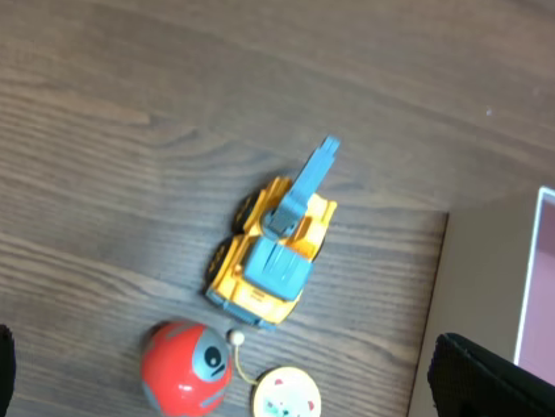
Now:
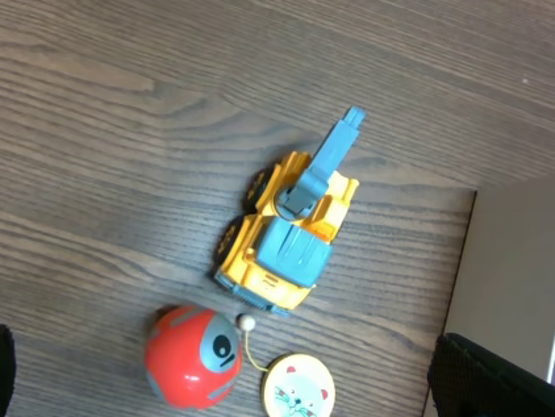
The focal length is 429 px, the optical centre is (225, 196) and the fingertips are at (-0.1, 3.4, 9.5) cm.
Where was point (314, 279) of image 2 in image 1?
[297, 292]
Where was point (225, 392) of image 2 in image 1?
[217, 401]
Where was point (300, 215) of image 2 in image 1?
[283, 234]
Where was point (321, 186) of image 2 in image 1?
[301, 207]
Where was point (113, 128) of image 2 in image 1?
[112, 157]
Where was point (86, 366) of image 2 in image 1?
[84, 380]
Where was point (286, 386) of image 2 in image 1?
[274, 398]
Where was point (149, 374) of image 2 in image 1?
[145, 385]
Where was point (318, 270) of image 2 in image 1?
[301, 285]
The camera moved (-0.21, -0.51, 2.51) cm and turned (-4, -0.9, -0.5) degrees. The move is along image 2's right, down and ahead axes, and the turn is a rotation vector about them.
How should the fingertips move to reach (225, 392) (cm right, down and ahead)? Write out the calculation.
In image 1: (217, 401)
Lens distortion: small
Corrected for the turn = (217, 401) rotated by (4, 0.9, 0.5) degrees = (222, 365)
Shift in y = 365 − 392 = -27 px
Pixels from centre = 365 − 196 = 169 px
Depth = (focal length × move down − pixels from centre × move ahead) / shift = (429 × (-0.51) − 169 × 2.51) / (-27) = (-218.79 − 424.19) / (-27) = -642.98 / (-27) = 23.8 cm
Right of the camera = (x − centre x) × depth / focal length = (225 − 225) × 23.8 / 429 = 0.0 cm
Down from the camera = (y − centre y) × depth / focal length = (392 − 196) × 23.8 / 429 = 10.9 cm
Offset = (right, down, depth) − fingertips = (0.0, 10.9, 23.8) − (-0.1, 3.4, 9.5) = (0.1, 7.5, 14.3) cm
Would the fingertips close on that exact spot? no
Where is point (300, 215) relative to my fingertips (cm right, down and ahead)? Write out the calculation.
In image 1: (283, 234)
Lens distortion: small, but the parallax is too slight for a reliable depth
Depth by eye ≈ 25.5 cm
Right of the camera = (x − centre x) × depth / focal length = (300 − 225) × 25.5 / 429 = 4.5 cm
Down from the camera = (y − centre y) × depth / focal length = (215 − 196) × 25.5 / 429 = 1.1 cm
Offset = (right, down, depth) − fingertips = (4.5, 1.1, 25.5) − (-0.1, 3.4, 9.5) = (4.6, -2.3, 16.0) cm
Would the fingertips close on that exact spot? no
